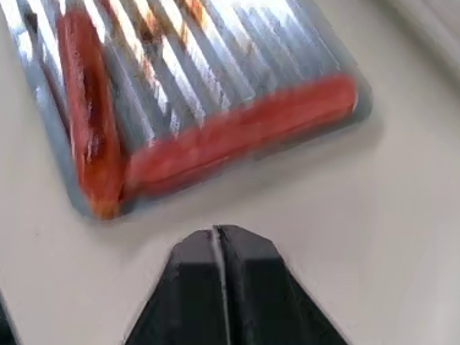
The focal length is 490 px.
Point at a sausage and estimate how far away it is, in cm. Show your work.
Pixel: (170, 163)
Opposite edges: (125, 182), (356, 84)
Apparent span = sqrt((356 - 125)^2 + (182 - 84)^2) = 251 px
True span: about 12.4 cm
Depth = focal length * true span / apparent span = 490 * 12.4 / 251 = 24.2 cm
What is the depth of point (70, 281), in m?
0.240
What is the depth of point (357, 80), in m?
0.266
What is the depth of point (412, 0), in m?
0.258
